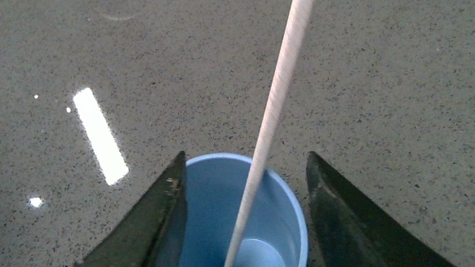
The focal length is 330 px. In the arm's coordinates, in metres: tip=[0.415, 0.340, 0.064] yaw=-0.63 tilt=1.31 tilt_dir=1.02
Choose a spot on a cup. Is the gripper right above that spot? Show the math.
Cup: at (291, 215)
Going straight down, the gripper lands: below the image
Gap right in the image ≈ 0.013 m
Gap up in the image ≈ 0.006 m
Image right, in the arm's axes = (cos(yaw), sin(yaw)) = (cos(-0.63), sin(-0.63)) = (0.808, -0.589)
Image up, in the arm's axes = (-sin(yaw), cos(yaw)) = (0.589, 0.808)
Move = gap right × image right + gap up × image up = 0.013 × (0.808, -0.589) + 0.006 × (0.589, 0.808) = (0.014, -0.003) m
Goal = tip + move = (0.415, 0.340) + (0.014, -0.003) = (0.429, 0.337) m
Length of the move = √(0.014² + (-0.003)²) = 0.014 m
Lined up (within 0.02 m)? 0.014 < 0.02, so yes
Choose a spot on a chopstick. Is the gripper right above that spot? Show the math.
Chopstick: at (279, 92)
Going straight down, the gripper lands: below the image
Gap right in the image ≈ 0.016 m
Gap up in the image ≈ 0.014 m
Image right, in the arm's axes = (cos(yaw), sin(yaw)) = (cos(-0.63), sin(-0.63)) = (0.808, -0.589)
Image up, in the arm's axes = (-sin(yaw), cos(yaw)) = (0.589, 0.808)
Move = gap right × image right + gap up × image up = 0.016 × (0.808, -0.589) + 0.014 × (0.589, 0.808) = (0.021, 0.002) m
Goal = tip + move = (0.415, 0.340) + (0.021, 0.002) = (0.436, 0.342) m
Length of the move = √(0.021² + 0.002²) = 0.021 m
Lined up (within 0.02 m)? 0.021 ≥ 0.02, so no
